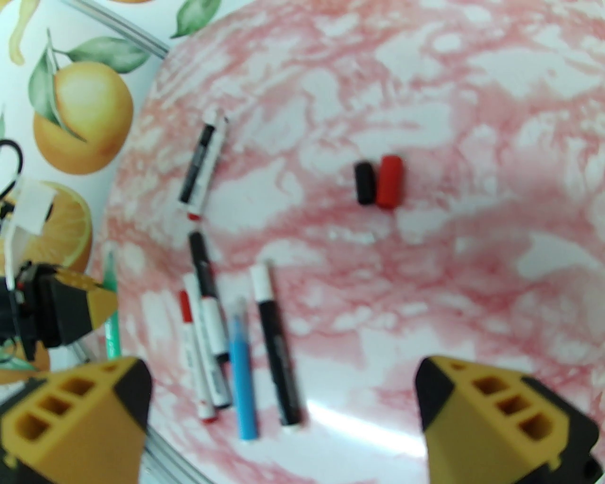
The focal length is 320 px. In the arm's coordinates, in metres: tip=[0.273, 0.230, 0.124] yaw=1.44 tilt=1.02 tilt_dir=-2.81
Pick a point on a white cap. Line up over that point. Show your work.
White cap: at (261, 280)
Where the gripper would land: (401, 359)
Gap right in the image: about -0.107 m
Gap up in the image: about 0.070 m
Image right, in the arm's axes = (cos(yaw), sin(yaw)) = (cos(1.44), sin(1.44)) = (0.130, 0.991)
Image up, in the arm's axes = (-sin(yaw), cos(yaw)) = (-0.991, 0.130)
Move = gap right * image right + gap up * image up = -0.107 * (0.130, 0.991) + 0.070 * (-0.991, 0.130) = (-0.083, -0.097) m
New position = tip + move = (0.273, 0.230) + (-0.083, -0.097) = (0.190, 0.133) m
Length of the move = sqrt((-0.083)^2 + (-0.097)^2) = 0.128 m
Lined up already (within 0.02 m)? 0.128 >= 0.02, so no
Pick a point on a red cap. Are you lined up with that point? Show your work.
Red cap: at (391, 167)
Where the gripper would land: (401, 359)
Gap right in the image: about 0.014 m, ignoring height (the point only appears left of the landing spot because of the viewpoint)
Gap up in the image: about 0.132 m
Image right, in the arm's axes = (cos(yaw), sin(yaw)) = (cos(1.44), sin(1.44)) = (0.130, 0.991)
Image up, in the arm's axes = (-sin(yaw), cos(yaw)) = (-0.991, 0.130)
Move = gap right * image right + gap up * image up = 0.014 * (0.130, 0.991) + 0.132 * (-0.991, 0.130) = (-0.129, 0.031) m
New position = tip + move = (0.273, 0.230) + (-0.129, 0.031) = (0.144, 0.261) m
Length of the move = sqrt((-0.129)^2 + 0.031^2) = 0.133 m
Lined up (within 0.02 m)? 0.133 >= 0.02, so no
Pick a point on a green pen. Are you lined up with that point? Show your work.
Green pen: at (110, 280)
Where the gripper would land: (401, 359)
Gap right in the image: about -0.216 m
Gap up in the image: about 0.063 m
Image right, in the arm's axes = (cos(yaw), sin(yaw)) = (cos(1.44), sin(1.44)) = (0.130, 0.991)
Image up, in the arm's axes = (-sin(yaw), cos(yaw)) = (-0.991, 0.130)
Move = gap right * image right + gap up * image up = -0.216 * (0.130, 0.991) + 0.063 * (-0.991, 0.130) = (-0.091, -0.206) m
New position = tip + move = (0.273, 0.230) + (-0.091, -0.206) = (0.182, 0.024) m
Length of the move = sqrt((-0.091)^2 + (-0.206)^2) = 0.225 m
Lined up (within 0.02 m)? 0.225 >= 0.02, so no
